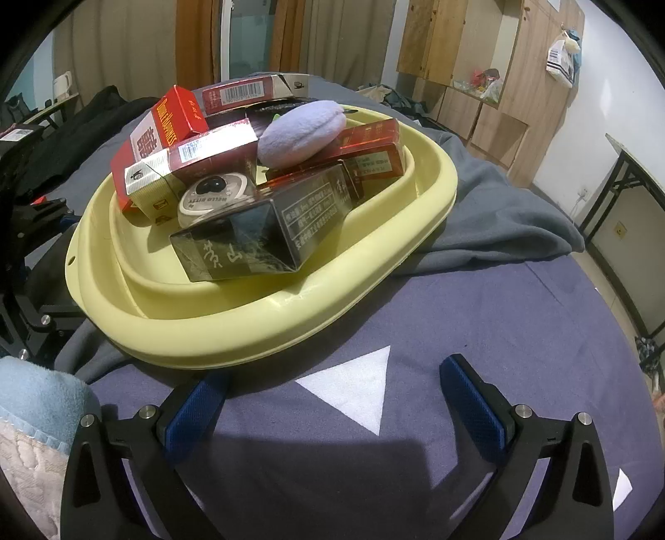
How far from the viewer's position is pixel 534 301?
0.13 metres

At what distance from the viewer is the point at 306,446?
3.36 inches

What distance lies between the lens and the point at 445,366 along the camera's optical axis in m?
0.10

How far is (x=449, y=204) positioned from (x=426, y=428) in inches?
4.23

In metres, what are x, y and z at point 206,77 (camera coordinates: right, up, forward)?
(-0.938, 1.554, 1.316)

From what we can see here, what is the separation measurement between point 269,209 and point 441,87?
2.04m

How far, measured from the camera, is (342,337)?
0.373ft

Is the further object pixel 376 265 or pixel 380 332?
pixel 380 332

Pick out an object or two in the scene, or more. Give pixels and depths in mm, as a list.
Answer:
- grey blanket (498,224): 135 mm
- lilac plush ball (303,132): 117 mm

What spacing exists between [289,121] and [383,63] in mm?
2255

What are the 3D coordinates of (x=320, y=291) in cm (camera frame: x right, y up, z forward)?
(-0.3, -0.2, 8.1)

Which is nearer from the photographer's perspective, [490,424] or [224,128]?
[490,424]

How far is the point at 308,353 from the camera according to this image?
4.28 inches

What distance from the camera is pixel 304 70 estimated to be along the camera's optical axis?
1419 millimetres

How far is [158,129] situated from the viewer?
12.2 centimetres

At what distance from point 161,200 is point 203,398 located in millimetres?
117

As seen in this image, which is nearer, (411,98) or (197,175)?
(197,175)

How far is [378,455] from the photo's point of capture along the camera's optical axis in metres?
0.08
